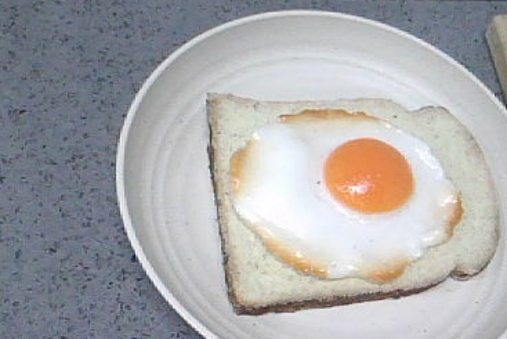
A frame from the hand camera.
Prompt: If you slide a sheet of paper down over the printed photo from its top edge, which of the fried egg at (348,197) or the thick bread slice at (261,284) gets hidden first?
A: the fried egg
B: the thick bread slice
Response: A

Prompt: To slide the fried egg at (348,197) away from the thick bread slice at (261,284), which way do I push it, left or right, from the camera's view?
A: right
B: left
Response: A

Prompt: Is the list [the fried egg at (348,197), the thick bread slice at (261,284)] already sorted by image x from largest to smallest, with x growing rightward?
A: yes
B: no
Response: A

